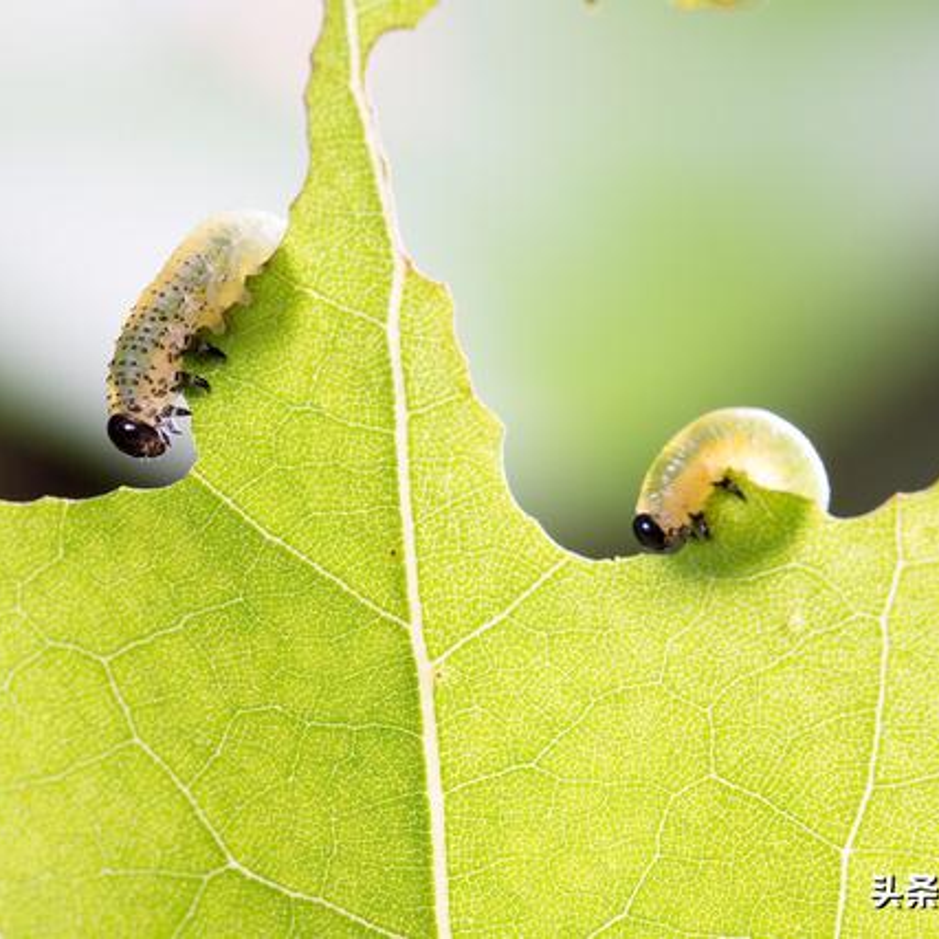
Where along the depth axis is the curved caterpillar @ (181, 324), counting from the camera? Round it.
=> 11 cm.
